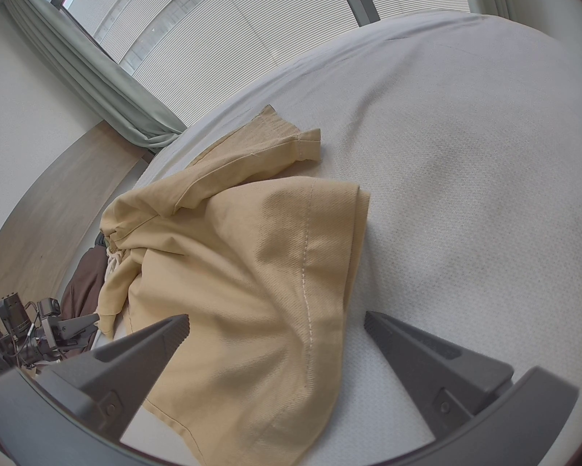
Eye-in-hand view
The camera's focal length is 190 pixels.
Prompt: The spot at pixel [241, 50] further away than the spot at pixel [405, 197]?
Response: yes

Prompt: what is distance of the spot at pixel [217, 288] to the camera
A rough figure will do. Spell it out.
Response: twelve centimetres

Prompt: the spot at pixel [157, 78] vs the spot at pixel [393, 315], which is further away
Response: the spot at pixel [157, 78]

Prompt: Which one's further back, the spot at pixel [423, 198] or the spot at pixel [157, 69]?
Response: the spot at pixel [157, 69]

Prompt: Please determine how far apart the spot at pixel [423, 198] and the spot at pixel [241, 50] are. A rough figure will do. Spell it out.
Response: one hundred twenty-four centimetres

